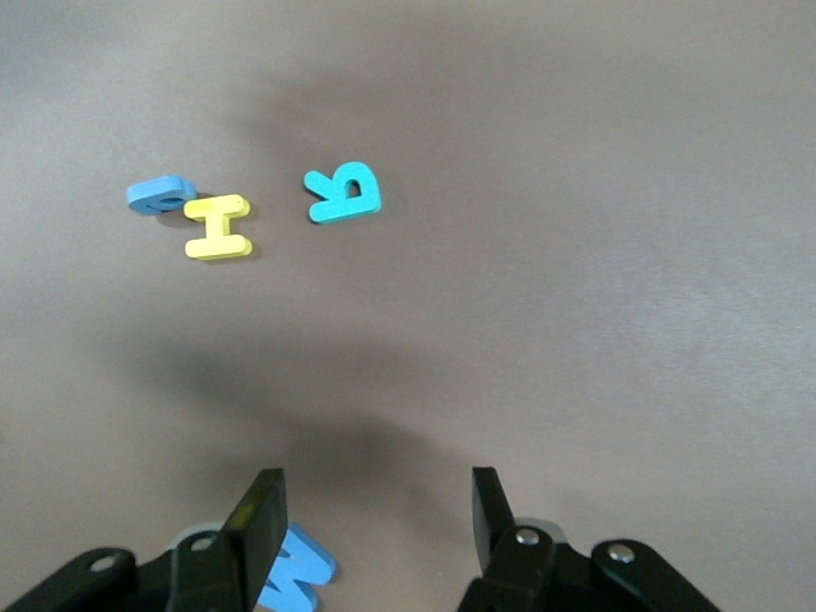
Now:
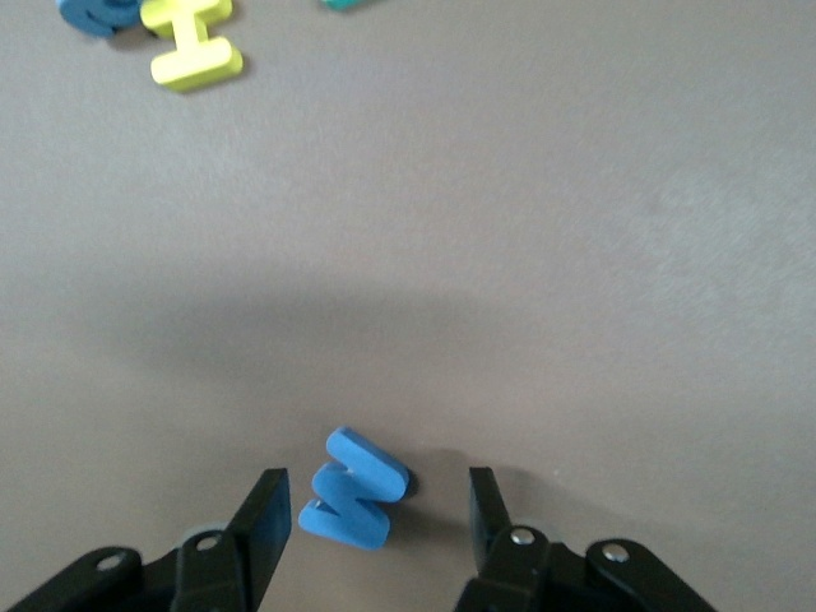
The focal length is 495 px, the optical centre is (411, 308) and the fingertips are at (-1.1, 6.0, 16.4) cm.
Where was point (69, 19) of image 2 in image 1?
[133, 208]
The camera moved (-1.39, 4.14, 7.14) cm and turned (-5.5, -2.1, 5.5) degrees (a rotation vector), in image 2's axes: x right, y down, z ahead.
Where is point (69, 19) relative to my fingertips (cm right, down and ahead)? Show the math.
Same point in image 1: (133, 208)
Lens distortion: small
Without the rotation = (133, 208) rotated by (5.5, 2.1, -5.5) degrees = (140, 187)
Disparity in y = 187 − 19 = 168 px
Pixels from centre = 187 − 308 = -121 px
Depth = (focal length × move down − pixels from centre × move ahead) ÷ disparity = (495 × 4.14 − (-121) × 7.14) ÷ 168 = (2049.3 − (-863.94)) ÷ 168 = 2913.24 ÷ 168 = 17.3 cm
Right of the camera ≈ -12.1 cm
Down from the camera ≈ -10.2 cm
Offset = (right, down, depth) − fingertips = (-12.1, -10.2, 17.3) − (-1.1, 6.0, 16.4) = (-11.0, -16.2, 0.9) cm
Between the fingers? no
